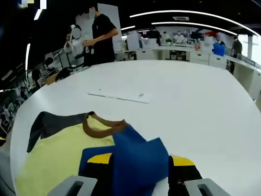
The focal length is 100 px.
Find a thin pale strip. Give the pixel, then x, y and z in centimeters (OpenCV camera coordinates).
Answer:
[120,97], at (-3.6, -0.3, 35.2)

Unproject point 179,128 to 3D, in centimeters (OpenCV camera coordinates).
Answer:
(10.6, 6.4, 19.6)

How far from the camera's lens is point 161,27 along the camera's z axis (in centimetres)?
470.8

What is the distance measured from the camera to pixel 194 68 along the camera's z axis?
1.751 ft

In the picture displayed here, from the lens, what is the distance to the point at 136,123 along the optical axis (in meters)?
0.235

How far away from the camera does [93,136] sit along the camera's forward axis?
8.30 inches

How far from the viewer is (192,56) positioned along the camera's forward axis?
158.4cm

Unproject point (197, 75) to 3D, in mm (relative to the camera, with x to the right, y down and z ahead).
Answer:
(340, -129, 437)

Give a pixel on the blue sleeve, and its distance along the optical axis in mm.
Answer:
(138, 157), 149 mm

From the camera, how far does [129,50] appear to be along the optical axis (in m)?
2.213

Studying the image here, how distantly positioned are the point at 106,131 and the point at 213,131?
24.5 centimetres

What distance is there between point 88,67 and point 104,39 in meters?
0.386

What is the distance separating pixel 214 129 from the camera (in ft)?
0.535

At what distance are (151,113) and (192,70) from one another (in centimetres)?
43.8

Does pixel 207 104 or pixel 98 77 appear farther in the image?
pixel 98 77

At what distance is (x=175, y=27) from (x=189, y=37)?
40.18 inches

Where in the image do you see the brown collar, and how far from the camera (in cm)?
(106, 124), 23.4 cm

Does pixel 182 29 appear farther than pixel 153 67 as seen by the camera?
Yes

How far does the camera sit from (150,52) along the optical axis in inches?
78.77

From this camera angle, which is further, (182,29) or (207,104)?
(182,29)
